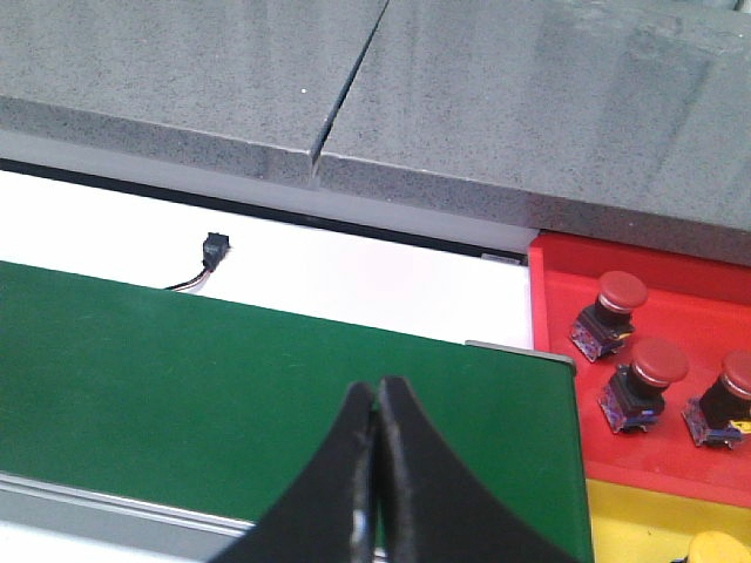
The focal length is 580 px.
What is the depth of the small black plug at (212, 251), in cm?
54.8
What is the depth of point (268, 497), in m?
0.320
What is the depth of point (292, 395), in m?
0.367
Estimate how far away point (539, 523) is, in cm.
32.4
